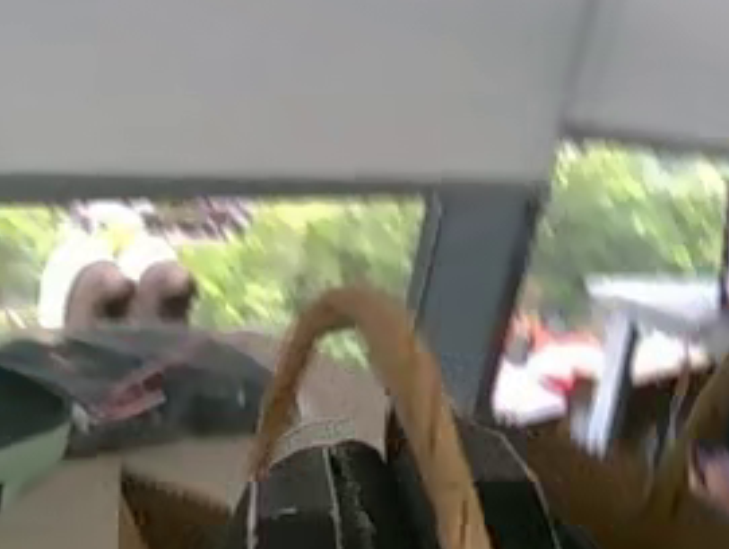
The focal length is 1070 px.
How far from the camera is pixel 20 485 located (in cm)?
54.8

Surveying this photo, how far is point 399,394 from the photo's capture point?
0.243 ft

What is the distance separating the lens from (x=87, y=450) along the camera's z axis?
62.2 centimetres

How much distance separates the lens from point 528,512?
2.80 inches
